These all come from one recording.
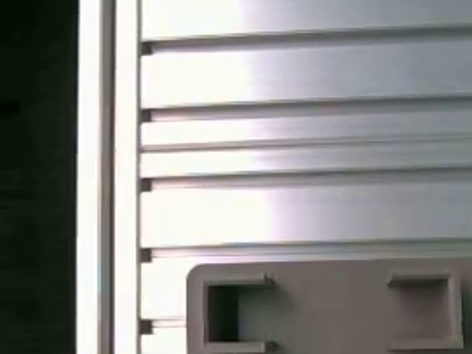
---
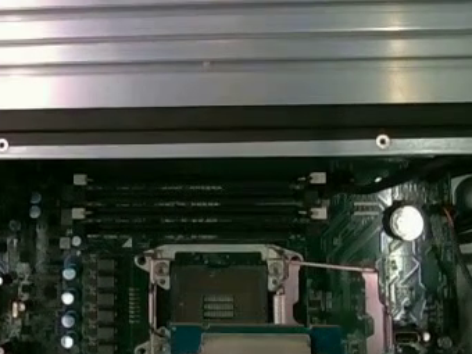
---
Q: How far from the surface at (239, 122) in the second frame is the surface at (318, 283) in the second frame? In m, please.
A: 0.176 m.
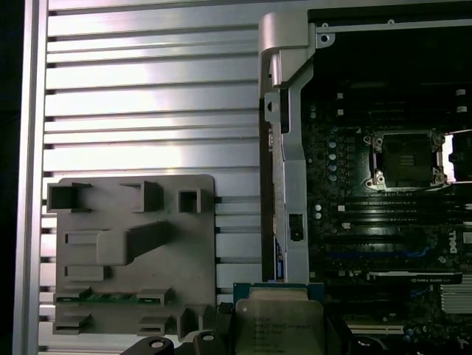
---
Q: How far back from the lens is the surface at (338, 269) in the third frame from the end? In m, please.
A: 0.364 m.
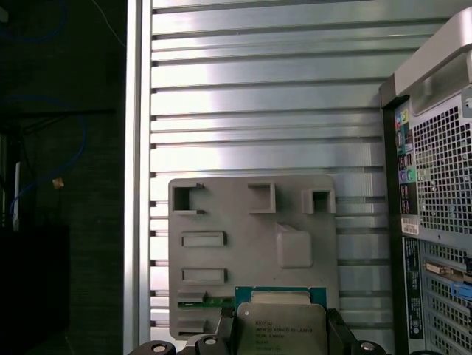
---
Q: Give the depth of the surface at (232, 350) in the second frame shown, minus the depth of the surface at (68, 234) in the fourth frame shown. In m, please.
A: -1.135 m.
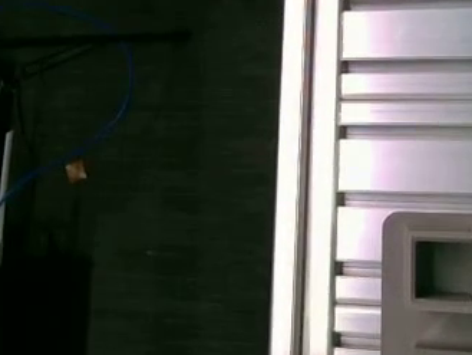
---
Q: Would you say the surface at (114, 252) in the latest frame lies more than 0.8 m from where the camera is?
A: Yes.
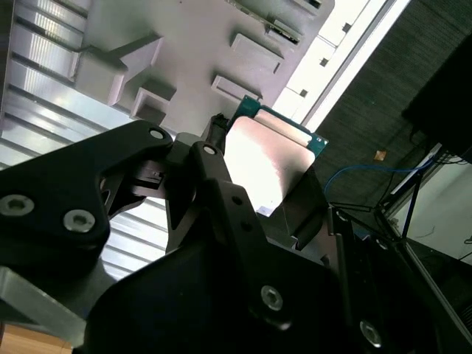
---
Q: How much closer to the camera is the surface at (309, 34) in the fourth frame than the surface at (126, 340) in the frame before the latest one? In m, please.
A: 0.829 m.
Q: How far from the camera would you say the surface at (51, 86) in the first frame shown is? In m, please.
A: 1.347 m.
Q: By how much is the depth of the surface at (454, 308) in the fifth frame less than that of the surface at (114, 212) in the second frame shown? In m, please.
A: 0.052 m.
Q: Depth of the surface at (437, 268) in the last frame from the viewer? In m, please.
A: 1.626 m.
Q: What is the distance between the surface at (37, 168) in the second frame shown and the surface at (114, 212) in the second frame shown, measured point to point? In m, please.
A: 0.056 m.
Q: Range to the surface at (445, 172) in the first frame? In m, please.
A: 0.373 m.
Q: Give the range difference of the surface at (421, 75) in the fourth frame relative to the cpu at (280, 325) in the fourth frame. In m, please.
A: 0.149 m.
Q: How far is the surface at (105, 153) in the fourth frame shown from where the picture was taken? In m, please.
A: 1.290 m.
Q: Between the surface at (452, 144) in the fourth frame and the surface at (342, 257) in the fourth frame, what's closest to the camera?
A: The surface at (452, 144) in the fourth frame.
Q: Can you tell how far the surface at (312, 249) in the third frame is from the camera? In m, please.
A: 0.357 m.
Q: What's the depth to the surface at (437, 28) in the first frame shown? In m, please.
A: 0.390 m.
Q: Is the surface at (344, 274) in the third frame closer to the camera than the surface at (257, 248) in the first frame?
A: Yes.
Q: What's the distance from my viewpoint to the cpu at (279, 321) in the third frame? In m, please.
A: 0.127 m.
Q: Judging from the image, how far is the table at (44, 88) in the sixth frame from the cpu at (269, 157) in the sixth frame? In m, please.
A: 0.327 m.
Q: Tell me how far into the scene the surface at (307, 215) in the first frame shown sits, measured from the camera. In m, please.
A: 0.380 m.
